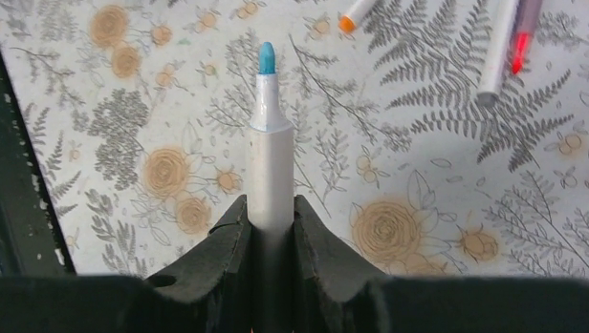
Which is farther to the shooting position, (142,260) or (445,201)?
(142,260)

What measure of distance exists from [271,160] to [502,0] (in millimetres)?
239

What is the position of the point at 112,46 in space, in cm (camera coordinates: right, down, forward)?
(-15.9, -10.5, 34.9)

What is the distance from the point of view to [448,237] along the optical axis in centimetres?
26.5

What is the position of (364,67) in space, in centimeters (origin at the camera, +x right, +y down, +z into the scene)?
(4.9, -7.0, 29.1)

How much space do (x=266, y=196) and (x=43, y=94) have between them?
0.346 metres

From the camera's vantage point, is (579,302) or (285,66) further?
(285,66)

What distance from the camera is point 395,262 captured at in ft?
0.890

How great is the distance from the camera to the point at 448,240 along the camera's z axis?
0.870ft

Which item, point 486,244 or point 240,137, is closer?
point 486,244

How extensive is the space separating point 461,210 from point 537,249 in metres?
0.047

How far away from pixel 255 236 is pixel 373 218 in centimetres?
17.9

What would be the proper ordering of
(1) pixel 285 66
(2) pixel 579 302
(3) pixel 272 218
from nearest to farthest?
(2) pixel 579 302 < (3) pixel 272 218 < (1) pixel 285 66

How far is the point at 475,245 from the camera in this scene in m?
0.261

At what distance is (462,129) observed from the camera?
270mm

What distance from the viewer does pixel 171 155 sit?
321mm

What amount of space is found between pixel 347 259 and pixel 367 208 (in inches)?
7.63

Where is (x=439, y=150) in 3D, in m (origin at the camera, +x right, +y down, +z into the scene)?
(0.094, -0.011, 0.273)

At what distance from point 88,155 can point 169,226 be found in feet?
0.329

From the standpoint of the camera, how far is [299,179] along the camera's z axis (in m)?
0.293

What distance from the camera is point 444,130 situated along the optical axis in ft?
0.896

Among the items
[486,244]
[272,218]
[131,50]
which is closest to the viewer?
[272,218]

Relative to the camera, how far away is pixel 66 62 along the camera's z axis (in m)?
0.360
